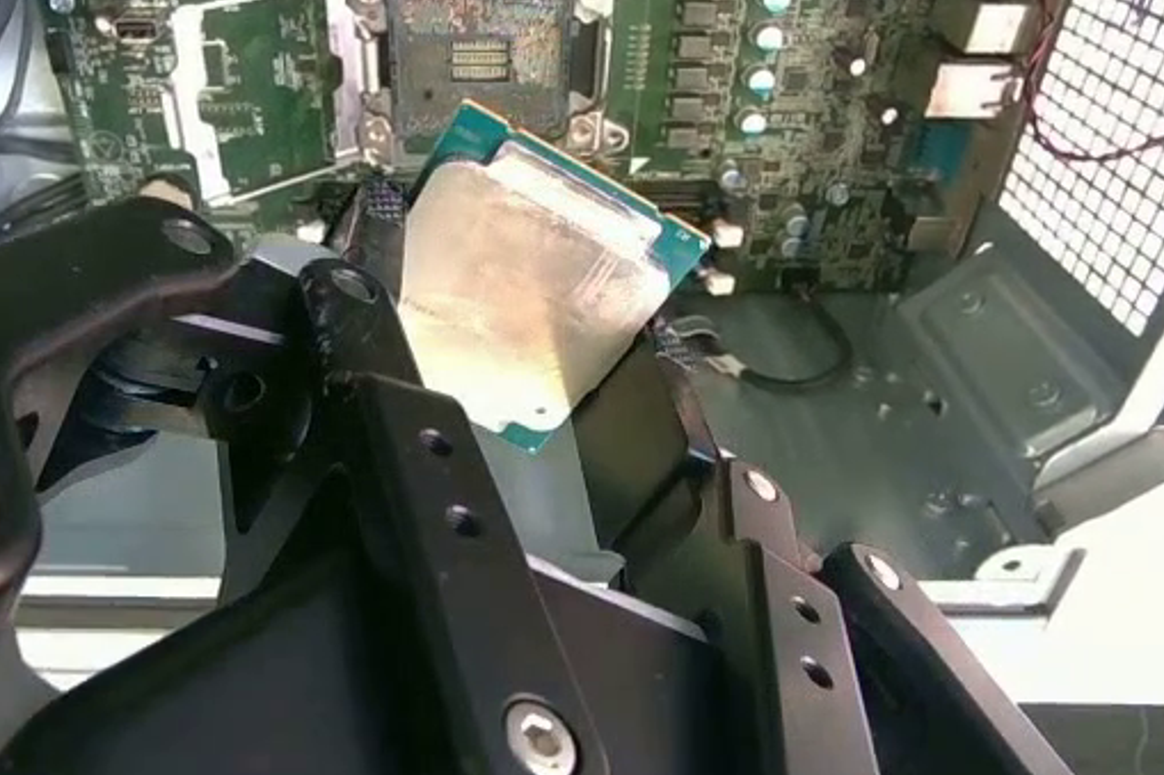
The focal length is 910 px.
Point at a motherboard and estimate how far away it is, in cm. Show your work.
Pixel: (730, 3)
Opposite edges: (49, 46), (1025, 46)
Size in pixels = 1025 - 49 = 976 px
Actual size ≈ 30.2 cm
Distance from the camera = focal length * actual size / size in pixels = 910 * 30.2 / 976 = 28.2 cm
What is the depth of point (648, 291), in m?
0.142
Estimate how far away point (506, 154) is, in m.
0.133
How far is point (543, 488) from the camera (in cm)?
26.9
